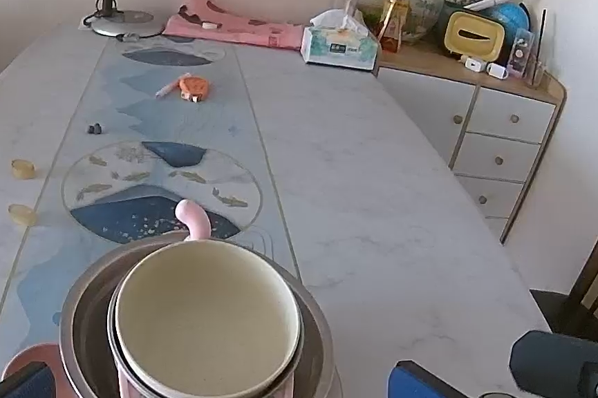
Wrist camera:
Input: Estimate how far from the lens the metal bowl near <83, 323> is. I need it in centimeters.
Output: 34.5 cm
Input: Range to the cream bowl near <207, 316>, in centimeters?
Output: 33.2 cm
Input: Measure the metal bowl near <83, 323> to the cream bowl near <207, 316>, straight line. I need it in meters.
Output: 0.087 m
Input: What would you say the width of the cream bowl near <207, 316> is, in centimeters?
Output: 11.3 cm
